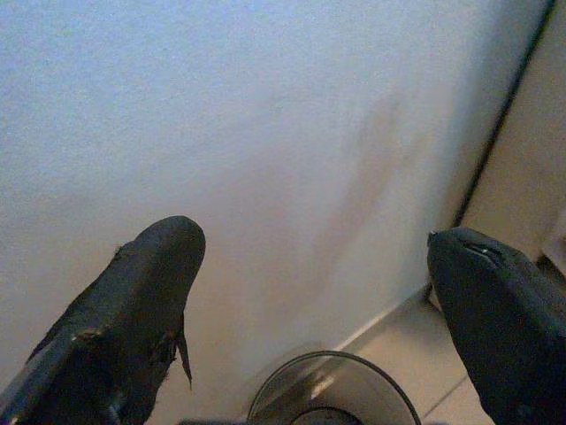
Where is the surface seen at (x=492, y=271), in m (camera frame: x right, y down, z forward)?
(0.042, 0.012, 0.073)

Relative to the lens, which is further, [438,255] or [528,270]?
[438,255]

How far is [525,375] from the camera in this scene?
64mm

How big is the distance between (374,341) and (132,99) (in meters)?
0.758

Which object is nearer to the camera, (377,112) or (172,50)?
(172,50)

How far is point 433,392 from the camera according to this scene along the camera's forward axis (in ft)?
2.398

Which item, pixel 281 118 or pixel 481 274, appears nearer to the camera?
pixel 481 274

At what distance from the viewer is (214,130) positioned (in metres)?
0.236

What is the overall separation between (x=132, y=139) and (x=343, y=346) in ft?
2.069

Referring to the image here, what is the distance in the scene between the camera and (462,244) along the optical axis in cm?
8.4

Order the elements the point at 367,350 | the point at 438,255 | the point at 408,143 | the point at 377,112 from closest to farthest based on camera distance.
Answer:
the point at 438,255, the point at 377,112, the point at 408,143, the point at 367,350

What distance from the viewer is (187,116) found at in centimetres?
21.8

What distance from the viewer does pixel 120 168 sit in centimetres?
21.2

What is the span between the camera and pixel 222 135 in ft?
0.797

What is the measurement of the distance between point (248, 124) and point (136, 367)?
8.10 inches

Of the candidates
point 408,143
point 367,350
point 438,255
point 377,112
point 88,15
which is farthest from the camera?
point 367,350

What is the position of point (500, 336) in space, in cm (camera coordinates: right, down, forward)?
(4.2, 2.5, 7.1)

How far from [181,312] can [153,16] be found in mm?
156

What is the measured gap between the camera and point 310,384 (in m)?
0.660

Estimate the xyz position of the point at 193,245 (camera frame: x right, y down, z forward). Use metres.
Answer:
(-0.025, 0.009, 0.095)

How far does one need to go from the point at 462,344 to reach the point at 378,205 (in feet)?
1.253

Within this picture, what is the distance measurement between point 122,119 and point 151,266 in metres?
0.152

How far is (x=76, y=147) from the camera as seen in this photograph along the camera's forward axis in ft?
0.623
